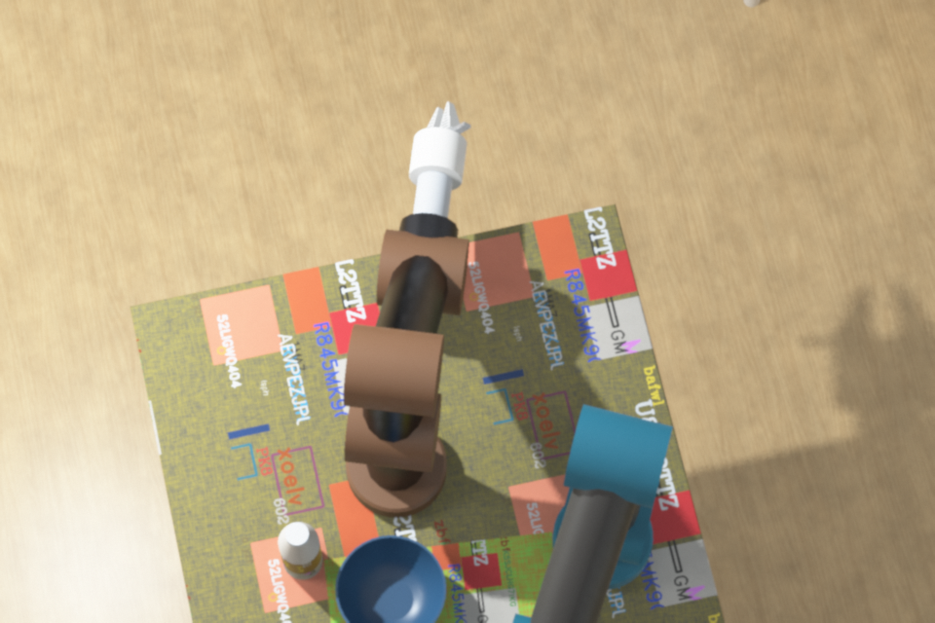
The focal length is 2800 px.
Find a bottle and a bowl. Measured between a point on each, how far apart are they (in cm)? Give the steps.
Bottle: pixel (300, 550), depth ≈ 363.4 cm
Bowl: pixel (391, 582), depth ≈ 373.6 cm
Offset in the image plane ≈ 12.6 cm
Depth offset = 373.6 - 363.4 = 10.2 cm
Total distance = √(offset in the image plane² + depth offset²) = √(12.6² + 10.2²) = 16.2 cm
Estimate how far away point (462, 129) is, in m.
3.82
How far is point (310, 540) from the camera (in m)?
3.64
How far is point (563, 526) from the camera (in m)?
3.38
